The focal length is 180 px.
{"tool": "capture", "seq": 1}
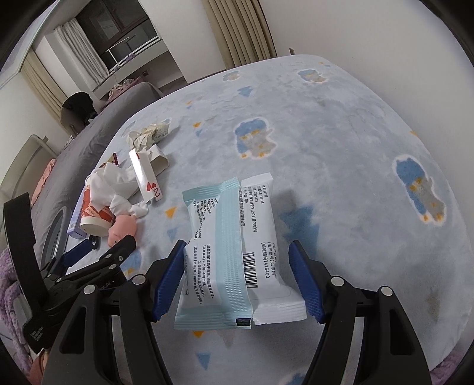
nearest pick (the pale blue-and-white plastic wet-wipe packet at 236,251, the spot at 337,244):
pale blue-and-white plastic wet-wipe packet at 236,251
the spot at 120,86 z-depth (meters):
1.69
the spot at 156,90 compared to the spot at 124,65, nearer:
spot at 156,90
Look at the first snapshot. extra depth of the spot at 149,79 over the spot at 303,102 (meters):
1.77
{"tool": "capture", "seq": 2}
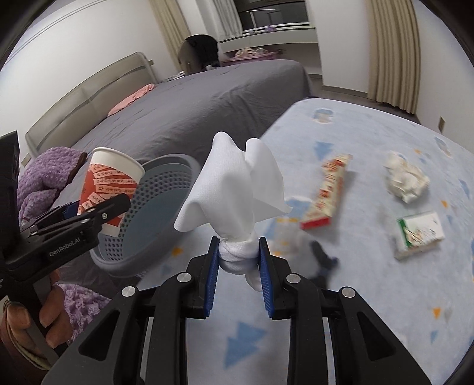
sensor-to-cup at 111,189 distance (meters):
0.14
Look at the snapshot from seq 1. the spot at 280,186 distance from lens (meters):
0.18
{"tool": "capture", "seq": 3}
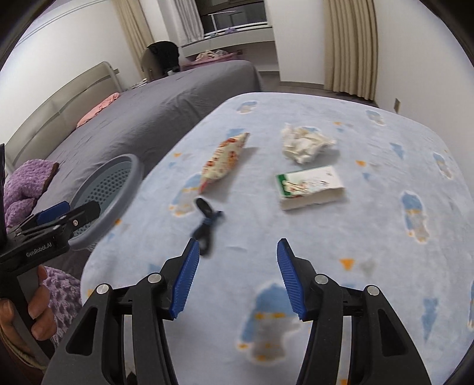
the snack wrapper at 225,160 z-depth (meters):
0.26
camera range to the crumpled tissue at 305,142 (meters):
0.24
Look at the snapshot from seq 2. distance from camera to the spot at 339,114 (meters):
0.35
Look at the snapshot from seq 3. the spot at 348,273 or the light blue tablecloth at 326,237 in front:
spot at 348,273
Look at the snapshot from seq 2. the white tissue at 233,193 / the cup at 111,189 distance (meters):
0.13
